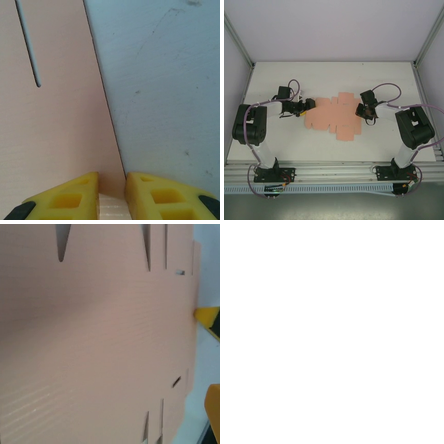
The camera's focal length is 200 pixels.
Is the sheet located at (87, 336) to your left, gripper-wise? (Y/N)
Y

How far forward until the jaws are level with the sheet located at (87, 336)?
4.9 cm

How much higher or lower than the tool line is the sheet located at (87, 336), as seen by the wrist camera?
up by 0.3 cm

